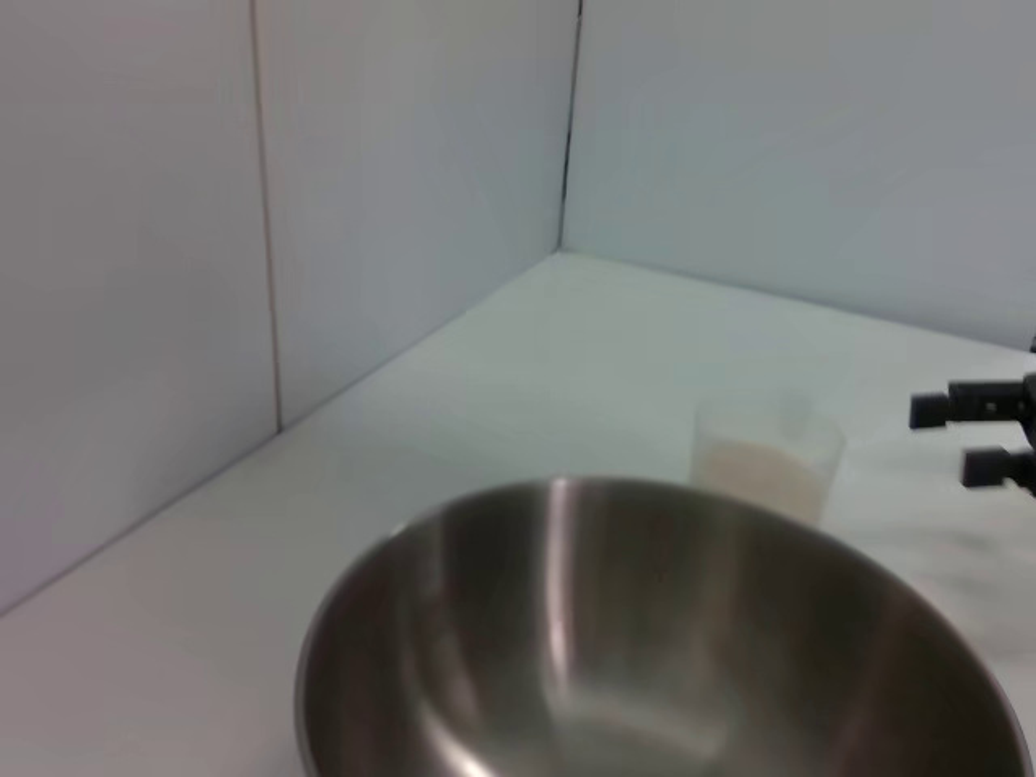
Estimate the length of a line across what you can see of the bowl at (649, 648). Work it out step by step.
True size ≈ 21.4 cm
Edges: (311, 627), (951, 627)
Size in pixels = 951 - 311 = 640 px
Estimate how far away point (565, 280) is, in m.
0.830
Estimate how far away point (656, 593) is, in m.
0.412
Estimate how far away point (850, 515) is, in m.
0.545
